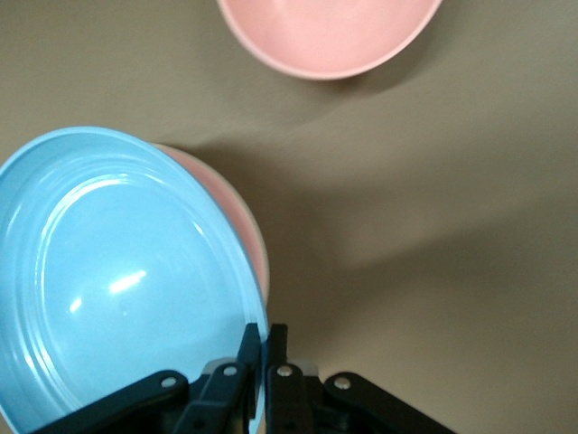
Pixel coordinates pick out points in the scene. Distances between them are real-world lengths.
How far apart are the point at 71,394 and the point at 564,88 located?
352mm

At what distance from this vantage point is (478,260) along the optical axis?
26.2 cm

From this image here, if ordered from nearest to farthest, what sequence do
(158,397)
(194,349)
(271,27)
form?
(158,397) → (194,349) → (271,27)

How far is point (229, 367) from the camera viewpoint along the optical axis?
11.9 centimetres

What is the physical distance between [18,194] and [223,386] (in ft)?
0.439

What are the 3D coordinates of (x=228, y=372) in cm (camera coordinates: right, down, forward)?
(-2.1, 5.2, 11.6)

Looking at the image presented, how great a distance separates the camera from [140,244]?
167 millimetres

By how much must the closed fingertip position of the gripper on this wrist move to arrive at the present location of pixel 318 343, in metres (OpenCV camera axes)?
(0.033, 0.044, 0.127)

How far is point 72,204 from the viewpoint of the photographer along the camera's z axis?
6.60 inches

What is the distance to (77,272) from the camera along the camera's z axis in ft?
0.568

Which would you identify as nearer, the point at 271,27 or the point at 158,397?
the point at 158,397

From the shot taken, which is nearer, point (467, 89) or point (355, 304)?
point (467, 89)

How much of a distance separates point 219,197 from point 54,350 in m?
0.116

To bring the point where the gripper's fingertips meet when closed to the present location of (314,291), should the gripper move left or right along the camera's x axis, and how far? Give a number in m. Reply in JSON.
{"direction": "right", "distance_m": 0.030}

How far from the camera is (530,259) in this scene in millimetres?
257

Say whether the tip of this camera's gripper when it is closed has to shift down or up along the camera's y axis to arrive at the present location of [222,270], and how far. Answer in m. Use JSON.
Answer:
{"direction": "up", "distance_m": 0.036}

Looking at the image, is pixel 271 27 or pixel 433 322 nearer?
pixel 271 27

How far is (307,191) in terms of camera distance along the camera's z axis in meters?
0.272

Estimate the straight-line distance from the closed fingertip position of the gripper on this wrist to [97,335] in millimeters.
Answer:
88

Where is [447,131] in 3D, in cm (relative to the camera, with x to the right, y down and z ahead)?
(11.3, -6.3, 25.1)

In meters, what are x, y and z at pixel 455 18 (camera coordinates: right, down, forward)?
(0.113, -0.138, 0.238)

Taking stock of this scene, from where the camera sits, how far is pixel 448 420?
0.940ft

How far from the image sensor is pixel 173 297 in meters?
0.168

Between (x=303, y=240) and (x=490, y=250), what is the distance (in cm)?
14.1

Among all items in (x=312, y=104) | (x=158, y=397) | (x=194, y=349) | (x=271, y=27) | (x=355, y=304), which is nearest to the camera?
(x=158, y=397)

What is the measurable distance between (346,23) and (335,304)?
0.682 ft

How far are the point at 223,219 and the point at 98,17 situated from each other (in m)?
0.236
